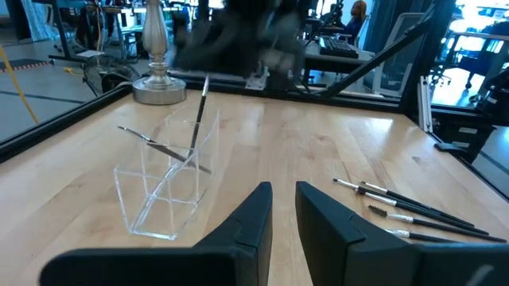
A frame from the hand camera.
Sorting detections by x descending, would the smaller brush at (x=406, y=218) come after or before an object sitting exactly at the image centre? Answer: before
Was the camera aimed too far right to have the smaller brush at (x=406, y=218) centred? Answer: no
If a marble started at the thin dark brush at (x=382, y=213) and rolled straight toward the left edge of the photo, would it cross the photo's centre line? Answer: yes
